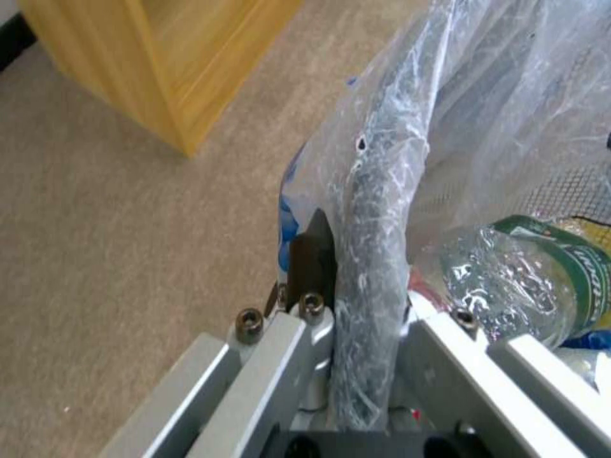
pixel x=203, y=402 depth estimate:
0.073 m.
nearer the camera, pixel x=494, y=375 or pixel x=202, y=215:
Pixel x=494, y=375.
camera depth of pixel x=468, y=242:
0.160 m.
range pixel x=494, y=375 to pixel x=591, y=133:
0.160 m.
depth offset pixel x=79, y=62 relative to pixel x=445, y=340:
0.513 m.
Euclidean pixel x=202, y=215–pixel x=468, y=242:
0.460 m.
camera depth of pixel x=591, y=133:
0.165 m.
